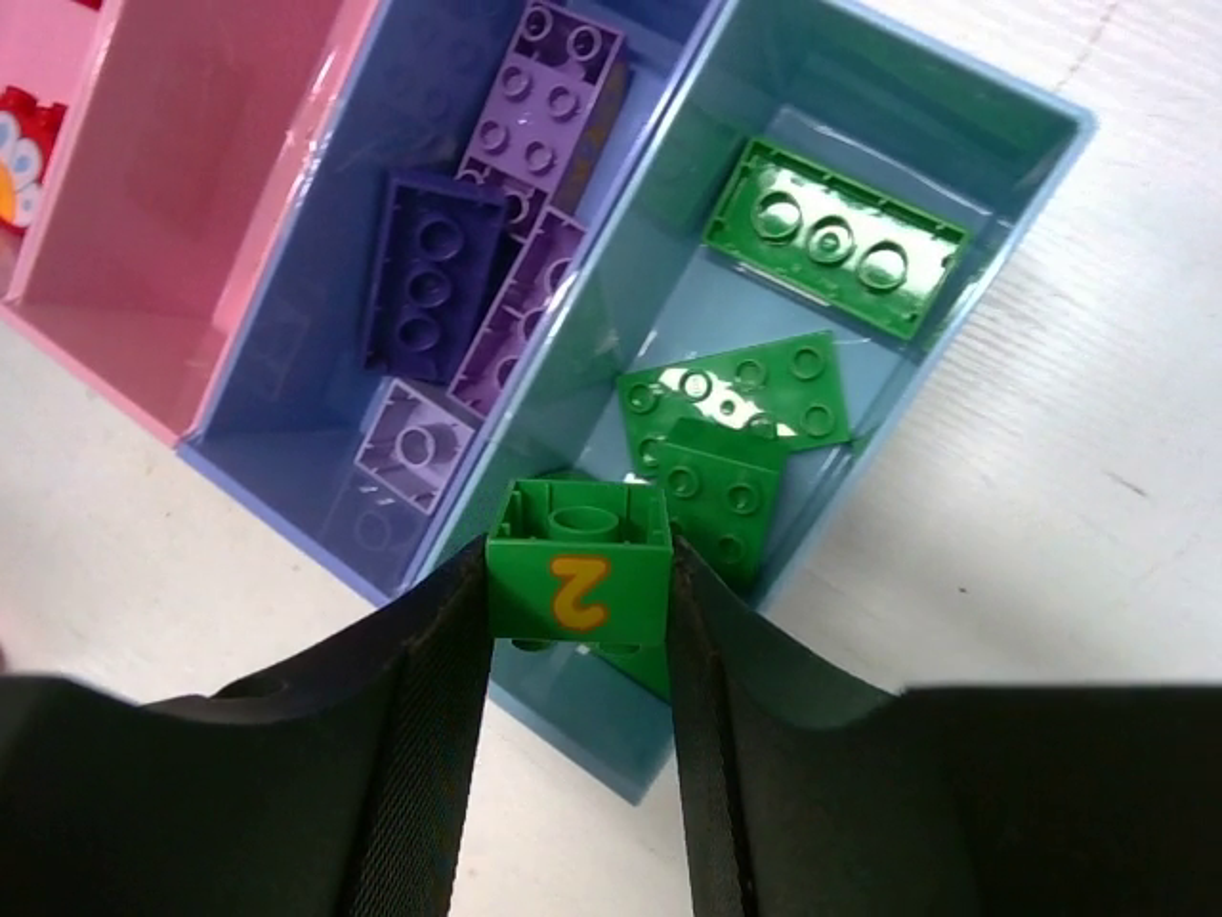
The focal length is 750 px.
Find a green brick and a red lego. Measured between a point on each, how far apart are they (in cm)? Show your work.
Green brick: at (842, 243), depth ≈ 20.4 cm
Red lego: at (31, 125), depth ≈ 25.4 cm
Gap in the image plane ≈ 26.8 cm
Depth gap = 25.4 − 20.4 = 5.0 cm
Distance = √(gap in the image plane² + depth gap²) = √(26.8² + 5.0²) = 27.3 cm
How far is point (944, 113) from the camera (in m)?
0.163
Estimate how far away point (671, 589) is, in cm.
11.4
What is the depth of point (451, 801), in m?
0.089
